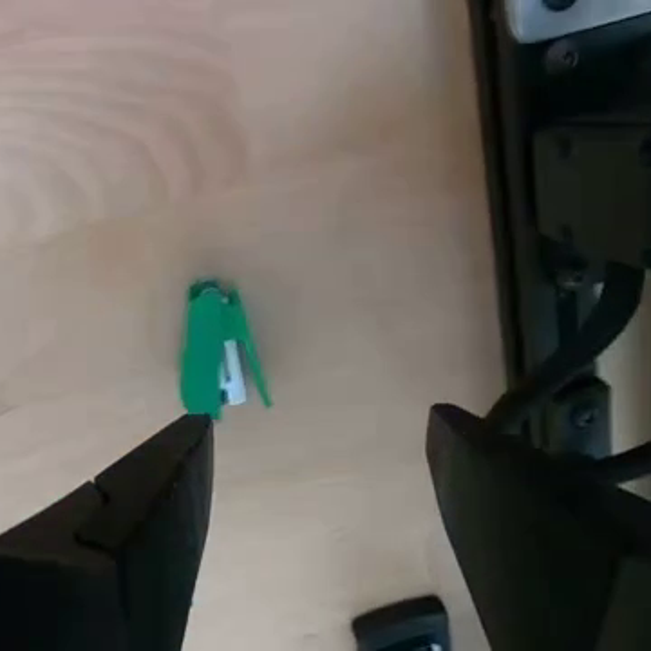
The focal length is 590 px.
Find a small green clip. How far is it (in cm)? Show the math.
Position in the image: (221, 348)
Opposite edges: (195, 283), (227, 403)
Apparent size = √((227 - 195)² + (403 - 283)²) = 124 px
True size ≈ 3.6 cm
Distance = focal length · true size / apparent size = 590 · 3.6 / 124 = 17.1 cm
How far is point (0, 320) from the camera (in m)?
0.160
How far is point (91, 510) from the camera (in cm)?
6.6
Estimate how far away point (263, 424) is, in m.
0.179
